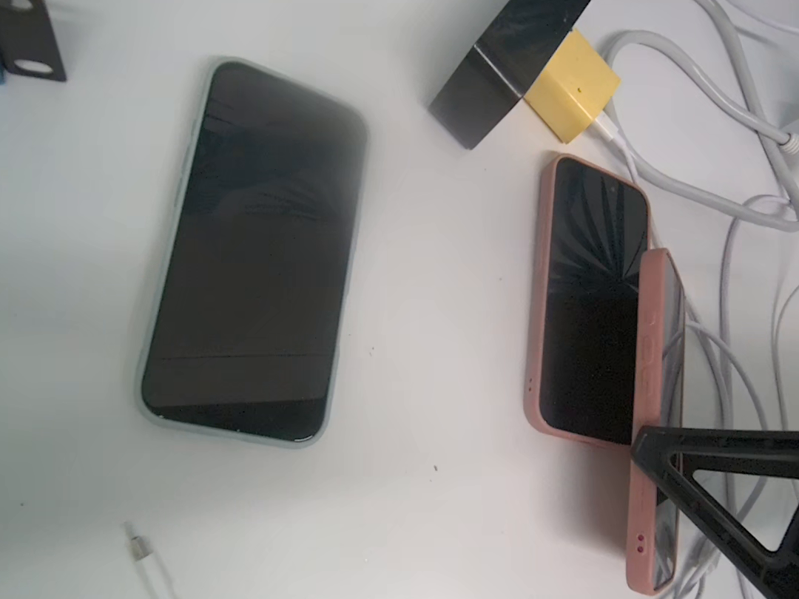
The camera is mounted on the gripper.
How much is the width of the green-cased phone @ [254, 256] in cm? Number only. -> 7.1
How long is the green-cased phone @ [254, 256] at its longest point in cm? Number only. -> 14.6
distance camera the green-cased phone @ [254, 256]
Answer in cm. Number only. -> 20.1
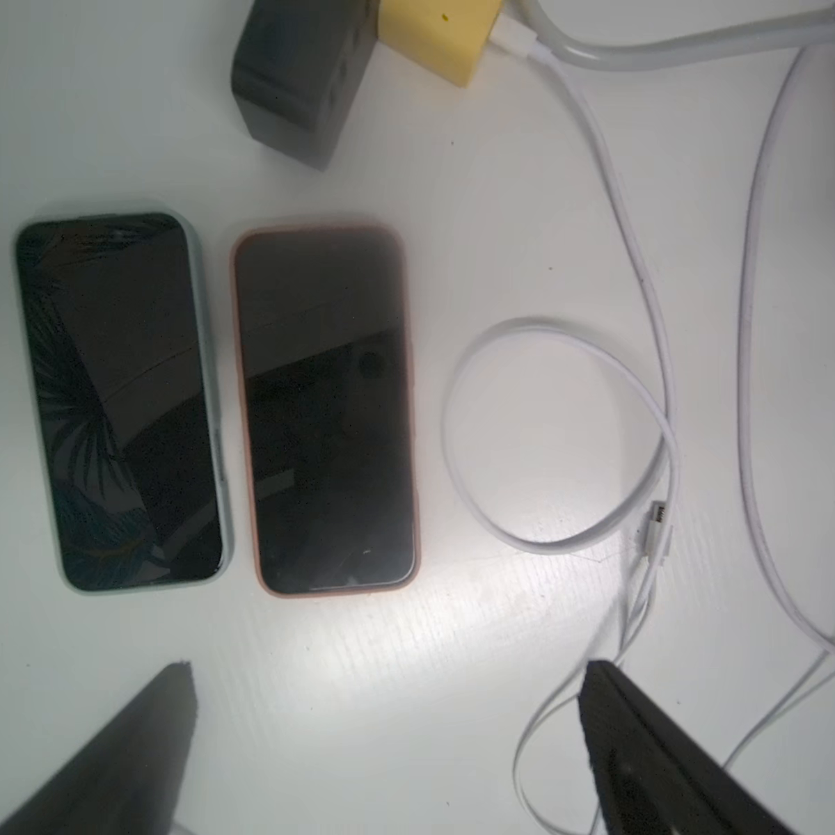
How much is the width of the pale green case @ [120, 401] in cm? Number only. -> 7.2
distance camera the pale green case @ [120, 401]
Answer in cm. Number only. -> 19.5
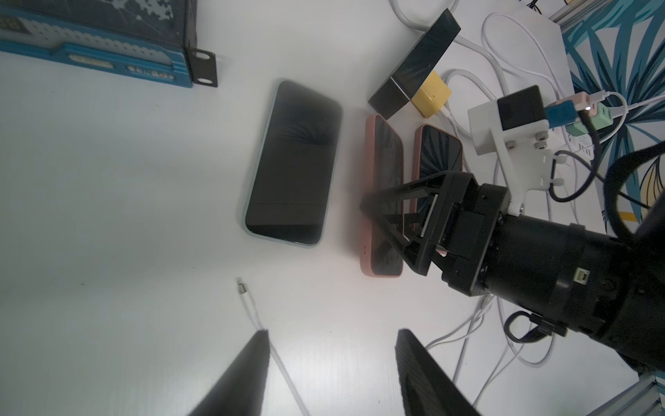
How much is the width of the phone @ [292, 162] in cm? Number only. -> 7.2
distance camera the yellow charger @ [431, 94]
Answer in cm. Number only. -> 28.5
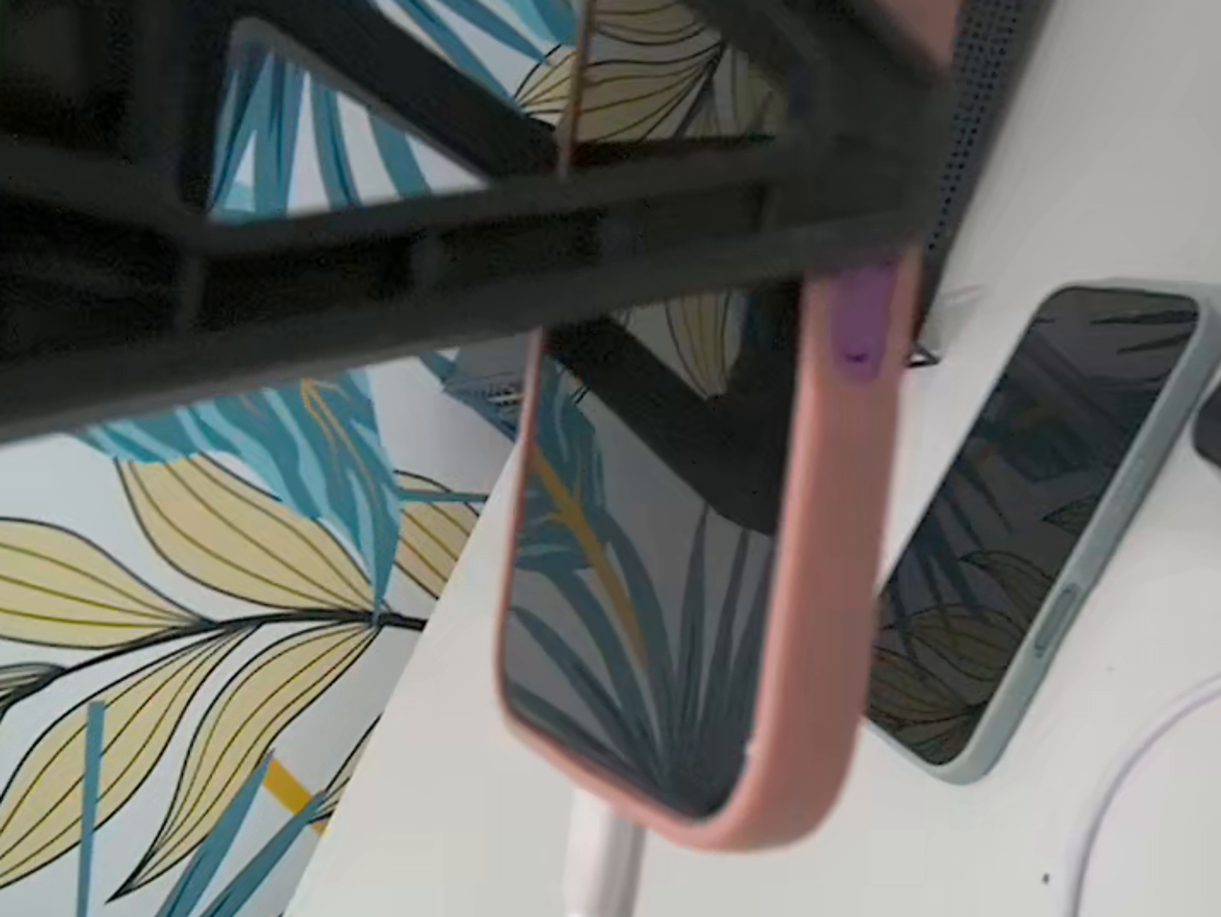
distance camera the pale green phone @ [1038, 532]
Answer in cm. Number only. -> 33.4
